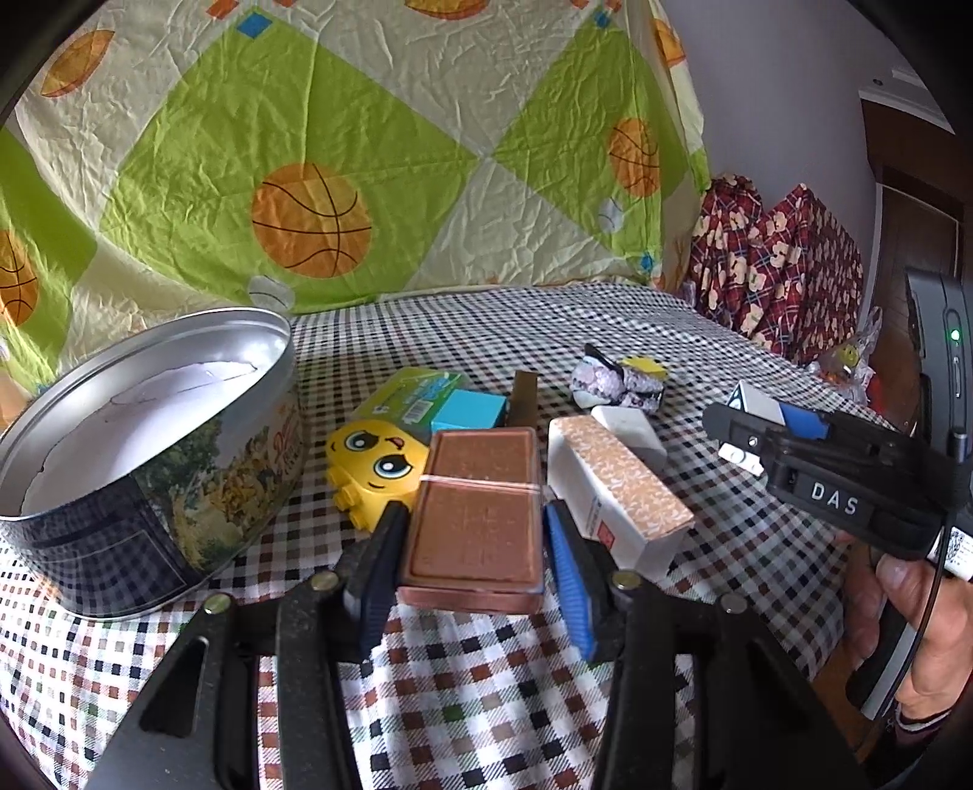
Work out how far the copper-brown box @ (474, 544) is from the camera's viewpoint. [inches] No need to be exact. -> Approximately 4 in
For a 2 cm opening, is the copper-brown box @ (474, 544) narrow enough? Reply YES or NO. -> NO
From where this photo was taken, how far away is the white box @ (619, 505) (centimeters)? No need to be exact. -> Approximately 13 cm
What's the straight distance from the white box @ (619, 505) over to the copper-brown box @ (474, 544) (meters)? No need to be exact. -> Approximately 0.06 m
